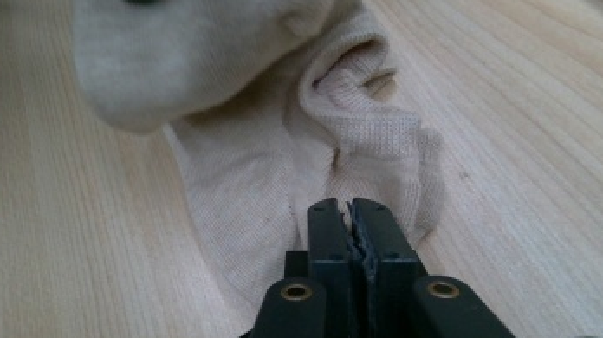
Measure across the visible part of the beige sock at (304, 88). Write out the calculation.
Physical span ≈ 8.1 cm
Edges: (177, 157), (386, 45)
Apparent span = sqrt((386 - 177)^2 + (157 - 45)^2) = 237 px
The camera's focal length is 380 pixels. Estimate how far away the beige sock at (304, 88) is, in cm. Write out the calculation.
Depth = focal length * physical span / apparent span = 380 * 8.1 / 237 = 13.0 cm
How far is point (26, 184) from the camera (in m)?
0.148
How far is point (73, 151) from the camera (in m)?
0.151
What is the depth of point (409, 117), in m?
0.108
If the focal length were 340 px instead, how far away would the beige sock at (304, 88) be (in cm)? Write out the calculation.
Depth = focal length * physical span / apparent span = 340 * 8.1 / 237 = 11.6 cm
